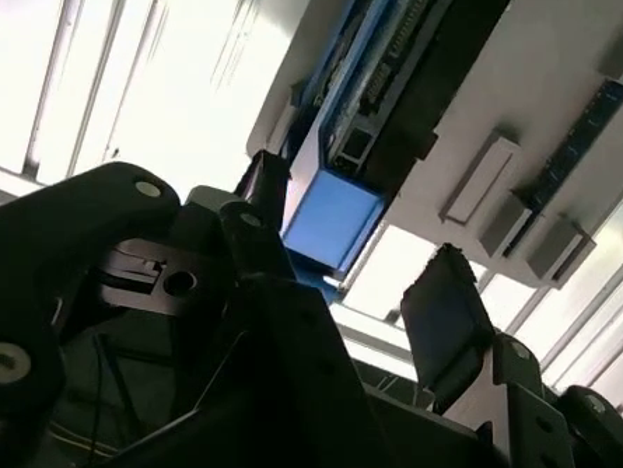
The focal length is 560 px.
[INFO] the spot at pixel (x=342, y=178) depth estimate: 157 mm
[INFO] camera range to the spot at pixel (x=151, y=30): 290 mm
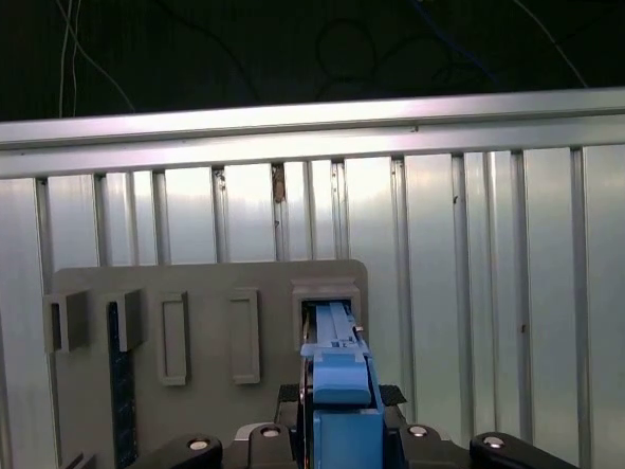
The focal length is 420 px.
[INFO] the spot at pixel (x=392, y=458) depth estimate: 117 mm
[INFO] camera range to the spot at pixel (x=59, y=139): 278 mm
